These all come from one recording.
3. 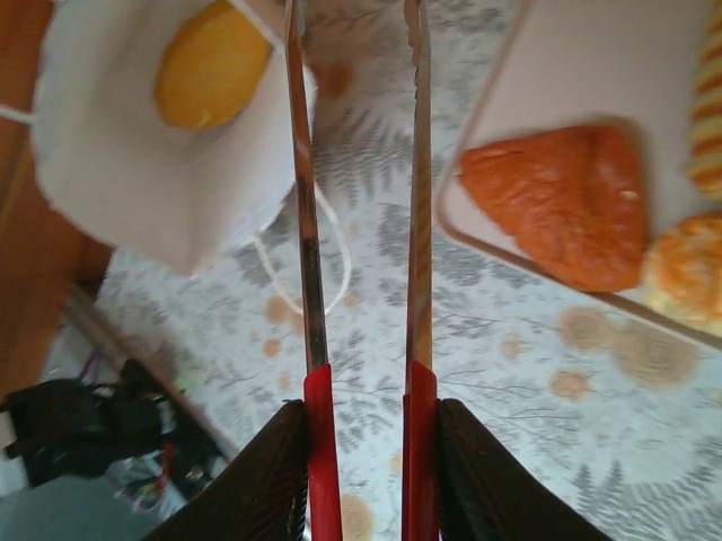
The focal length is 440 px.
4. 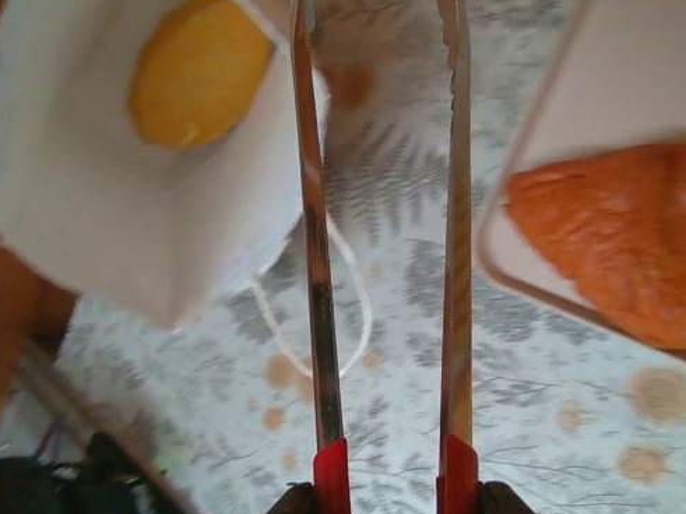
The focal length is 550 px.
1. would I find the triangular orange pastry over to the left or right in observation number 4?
right
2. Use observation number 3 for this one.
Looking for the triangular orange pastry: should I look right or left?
right
